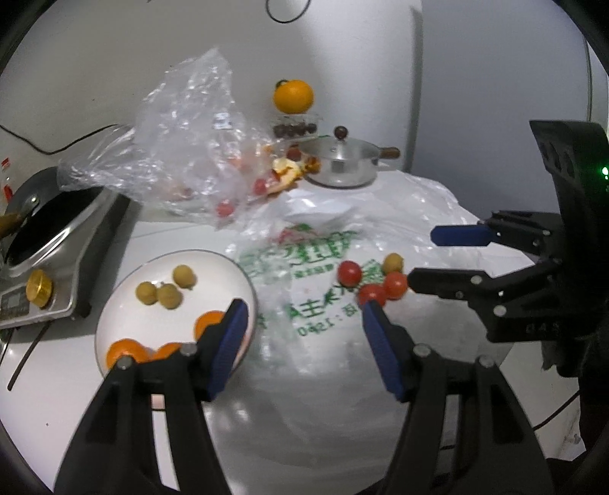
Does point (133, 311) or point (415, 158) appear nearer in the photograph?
point (133, 311)

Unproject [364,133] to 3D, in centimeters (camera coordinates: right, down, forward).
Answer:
(22.1, -39.7, 73.7)

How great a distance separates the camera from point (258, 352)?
0.606 ft

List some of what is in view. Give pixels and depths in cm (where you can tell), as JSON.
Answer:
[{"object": "white plate", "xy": [216, 279], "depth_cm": 23.4}, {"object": "cooker", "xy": [56, 267]}, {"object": "white plastic bag", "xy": [324, 343], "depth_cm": 19.3}, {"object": "crumpled clear plastic bag", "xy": [182, 126]}, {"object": "lidded steel pot", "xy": [343, 160], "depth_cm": 38.1}]

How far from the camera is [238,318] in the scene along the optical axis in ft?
0.339

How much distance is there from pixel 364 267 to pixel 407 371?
0.671 ft

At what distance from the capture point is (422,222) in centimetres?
26.7

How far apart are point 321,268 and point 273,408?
0.162 metres

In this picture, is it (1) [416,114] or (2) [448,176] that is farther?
(1) [416,114]

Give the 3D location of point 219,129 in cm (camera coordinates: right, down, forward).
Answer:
(-12.8, -18.0, 31.3)

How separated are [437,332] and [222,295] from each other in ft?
0.728

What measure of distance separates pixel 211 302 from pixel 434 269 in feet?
0.663

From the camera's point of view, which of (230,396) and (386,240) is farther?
(386,240)

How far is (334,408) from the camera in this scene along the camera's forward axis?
0.145m

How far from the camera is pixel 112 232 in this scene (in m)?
0.309

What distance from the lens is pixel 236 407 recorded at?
14.3 centimetres

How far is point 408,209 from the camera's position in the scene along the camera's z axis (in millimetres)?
265

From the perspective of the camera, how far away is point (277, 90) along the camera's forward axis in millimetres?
458
